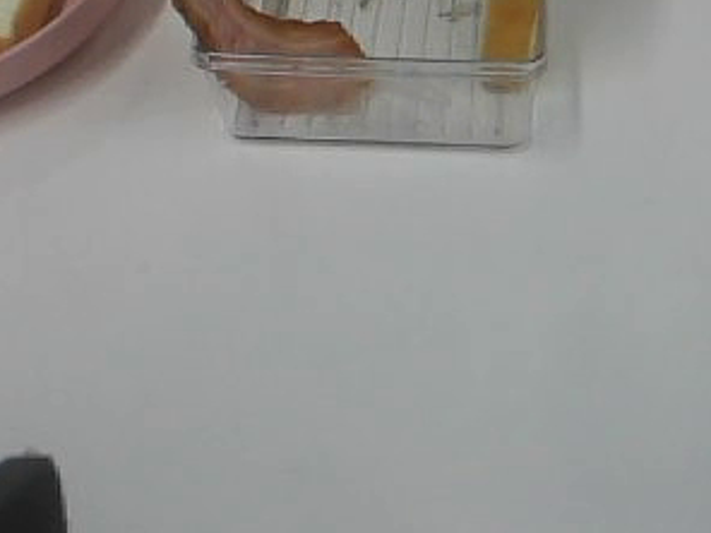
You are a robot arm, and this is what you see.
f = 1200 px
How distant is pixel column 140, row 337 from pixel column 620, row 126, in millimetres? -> 204 mm
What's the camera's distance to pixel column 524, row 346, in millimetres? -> 413 mm
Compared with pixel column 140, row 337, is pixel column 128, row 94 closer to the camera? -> no
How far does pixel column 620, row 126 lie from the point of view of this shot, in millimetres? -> 473 mm
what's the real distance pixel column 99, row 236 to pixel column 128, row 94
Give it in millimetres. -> 75 mm
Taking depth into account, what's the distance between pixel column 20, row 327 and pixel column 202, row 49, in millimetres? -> 121 mm
